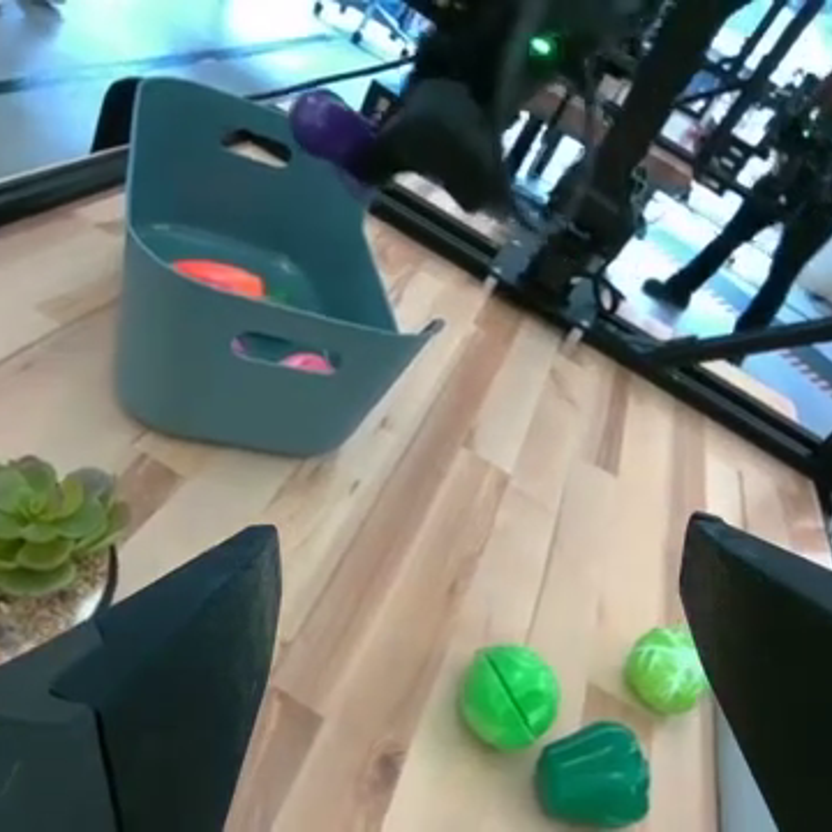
How far must the jaws travel forward to reach the level of the green toy at (509, 685)? Roughly is fine. -> around 8 inches
I'm aiming for the green toy at (509, 685): left or right from here? -> right
